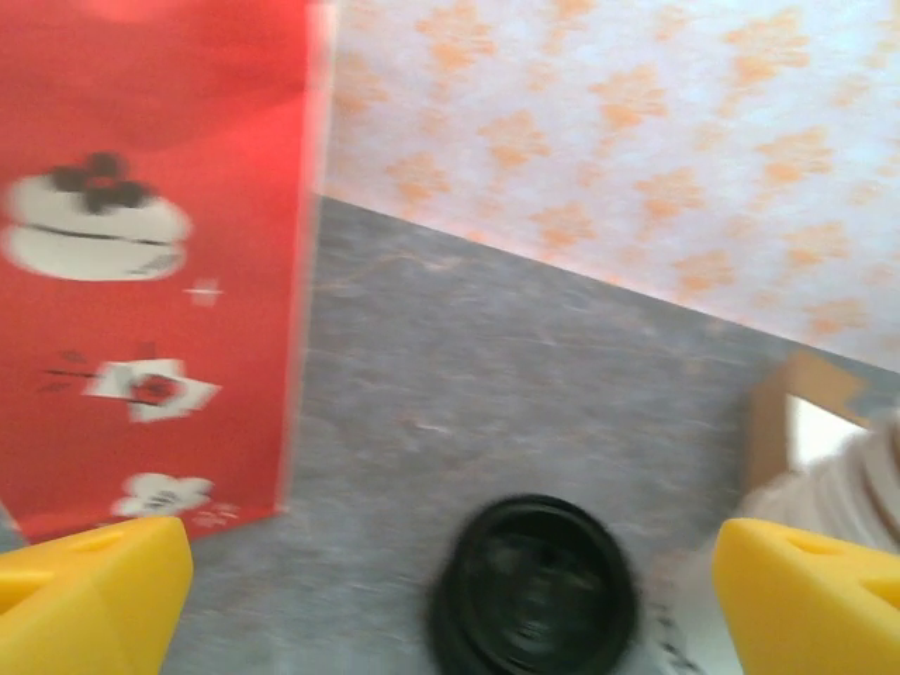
To find the white plum-blossom motif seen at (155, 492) in a copy of this photo flipped top-to-bottom, should you look on the left or right?
left
Would shifting the round black plastic lid a little to the right in the picture bring it closer to the white plum-blossom motif there?
no
Swiping the round black plastic lid toward the gripper: right or left, from the camera's view?
left
In a coordinate system for this image where y increases upward, would the round black plastic lid get a lower y value than the white plum-blossom motif?
yes
